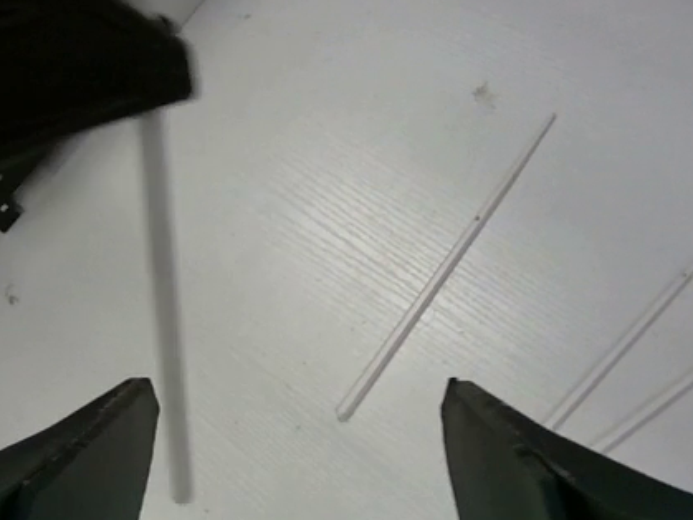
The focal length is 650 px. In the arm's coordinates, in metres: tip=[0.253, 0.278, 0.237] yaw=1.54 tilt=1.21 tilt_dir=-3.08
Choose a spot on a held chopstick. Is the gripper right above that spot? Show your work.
Held chopstick: at (166, 320)
Where the gripper would land: (398, 476)
Error right in the picture ≈ -0.146 m
Error up in the picture ≈ 0.103 m
Picture right, in the arm's axes = (cos(yaw), sin(yaw)) = (cos(1.54), sin(1.54)) = (0.031, 1.000)
Picture up, in the arm's axes = (-sin(yaw), cos(yaw)) = (-1.000, 0.031)
Move = error right * picture right + error up * picture up = -0.146 * (0.031, 1.000) + 0.103 * (-1.000, 0.031) = (-0.108, -0.143) m
Target = tip + move = (0.253, 0.278) + (-0.108, -0.143) = (0.145, 0.135) m
Length of the move = sqrt((-0.108)^2 + (-0.143)^2) = 0.179 m
Lined up (within 0.02 m)? 0.179 >= 0.02, so no
